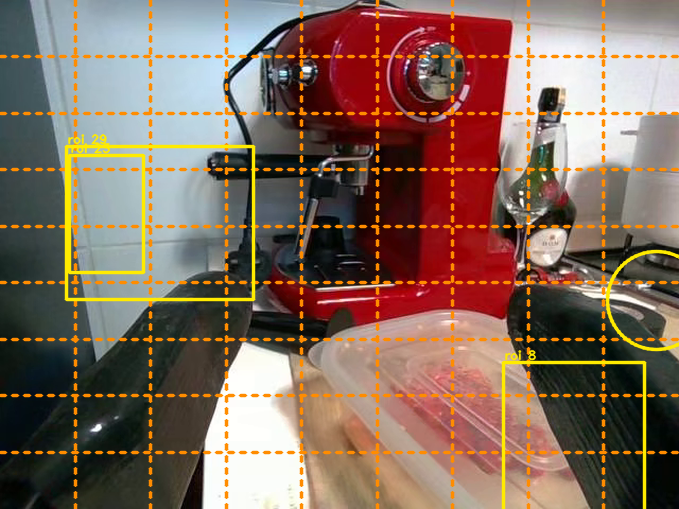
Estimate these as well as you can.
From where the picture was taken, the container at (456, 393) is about 233 mm away.
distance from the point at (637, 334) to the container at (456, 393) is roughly 177 mm
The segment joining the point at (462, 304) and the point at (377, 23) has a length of 272 mm.
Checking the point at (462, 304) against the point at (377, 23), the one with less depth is the point at (377, 23).
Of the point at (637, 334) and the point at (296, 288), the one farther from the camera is the point at (296, 288).
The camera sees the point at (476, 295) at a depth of 440 mm.
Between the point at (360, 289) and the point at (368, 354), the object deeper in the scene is the point at (360, 289).
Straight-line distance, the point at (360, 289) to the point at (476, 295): 122 mm.
